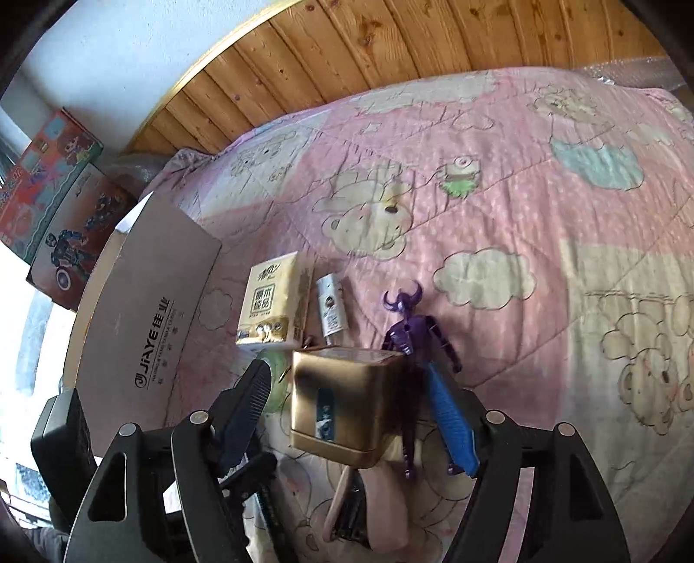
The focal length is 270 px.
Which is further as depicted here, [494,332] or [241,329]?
[241,329]

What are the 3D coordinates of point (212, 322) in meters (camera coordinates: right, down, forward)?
(-0.144, 0.031, 0.260)

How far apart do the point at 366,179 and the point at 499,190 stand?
12.8 centimetres

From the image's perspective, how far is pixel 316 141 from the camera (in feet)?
1.109

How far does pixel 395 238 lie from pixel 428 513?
190 mm

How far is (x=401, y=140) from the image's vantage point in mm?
254

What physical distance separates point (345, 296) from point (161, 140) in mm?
751

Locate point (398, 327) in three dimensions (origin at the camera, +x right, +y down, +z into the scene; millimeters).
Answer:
(30, 20, 155)

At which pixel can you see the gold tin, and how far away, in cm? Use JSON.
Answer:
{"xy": [343, 403], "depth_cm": 10.8}

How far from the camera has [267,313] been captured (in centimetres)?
18.9

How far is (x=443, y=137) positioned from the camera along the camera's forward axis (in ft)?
0.750

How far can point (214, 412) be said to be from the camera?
0.074 metres

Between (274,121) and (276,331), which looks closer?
(276,331)

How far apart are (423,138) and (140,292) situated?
339 mm

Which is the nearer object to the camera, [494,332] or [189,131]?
[494,332]

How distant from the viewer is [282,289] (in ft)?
0.631

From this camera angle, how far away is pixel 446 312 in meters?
0.157

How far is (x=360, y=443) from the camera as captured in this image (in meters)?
0.103

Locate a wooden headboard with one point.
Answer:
[391,48]
